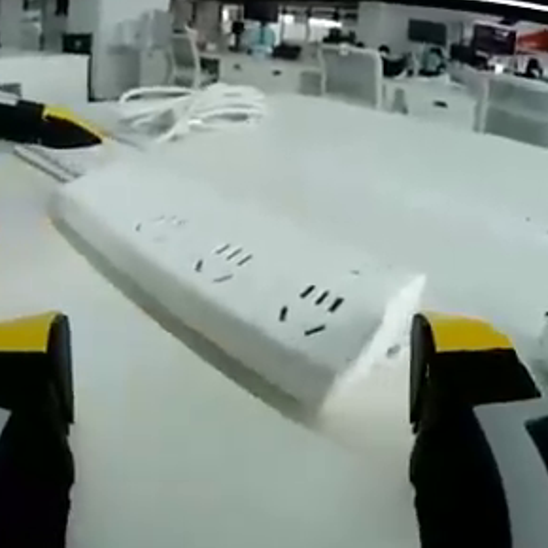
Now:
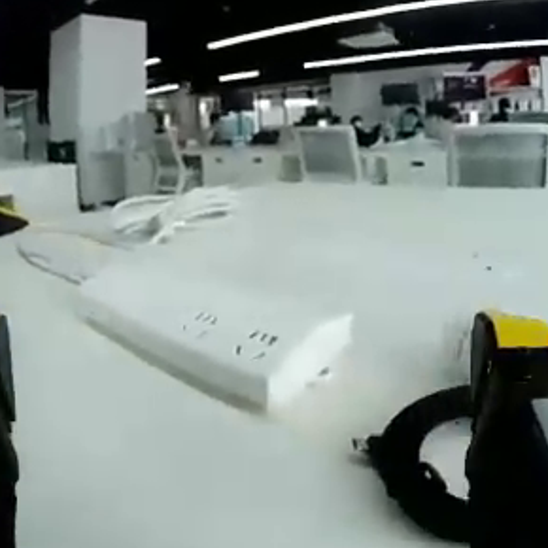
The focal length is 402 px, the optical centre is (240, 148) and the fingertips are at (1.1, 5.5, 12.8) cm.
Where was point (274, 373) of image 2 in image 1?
[349, 363]
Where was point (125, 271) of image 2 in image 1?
[128, 173]
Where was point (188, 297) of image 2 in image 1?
[205, 220]
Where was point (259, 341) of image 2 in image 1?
[316, 303]
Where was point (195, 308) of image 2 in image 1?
[216, 238]
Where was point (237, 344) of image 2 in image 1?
[281, 304]
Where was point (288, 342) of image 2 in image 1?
[362, 315]
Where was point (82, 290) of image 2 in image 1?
[68, 190]
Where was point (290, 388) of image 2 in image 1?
[355, 375]
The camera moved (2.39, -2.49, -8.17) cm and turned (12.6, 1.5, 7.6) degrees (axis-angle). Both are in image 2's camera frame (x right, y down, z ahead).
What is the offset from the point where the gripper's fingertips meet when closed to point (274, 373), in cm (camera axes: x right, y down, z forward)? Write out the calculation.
Match in image 1: (349, 363)
Lens distortion: noticeable, but triangulation still works here
Without the rotation = (349, 363) rotated by (-12.6, -1.5, -7.6) degrees = (392, 472)
Shift in x = 392 - 274 = 118 px
Pixels from centre = 392 - 240 = 152 px
Depth = (focal length * move right - pixels from centre * move ahead) / shift = (402 * 2.39 - 152 * (-8.17)) / 118 = (960.78 - (-1241.84)) / 118 = 2202.62 / 118 = 18.7 cm
Right of the camera ~ 1.8 cm
Down from the camera ~ 11.9 cm
Offset = (right, down, depth) - fingertips = (1.8, 11.9, 18.7) - (1.1, 5.5, 12.8) = (0.7, 6.4, 5.9) cm
Between the fingers? no
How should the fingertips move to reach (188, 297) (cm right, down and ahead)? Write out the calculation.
Match in image 1: (205, 220)
Lens distortion: too large to triangulate
Depth by eye ~ 27.5 cm
Right of the camera ~ -3.8 cm
Down from the camera ~ 10.8 cm
Offset = (right, down, depth) - fingertips = (-3.8, 10.8, 27.5) - (1.1, 5.5, 12.8) = (-4.9, 5.3, 14.7) cm
Between the fingers? no
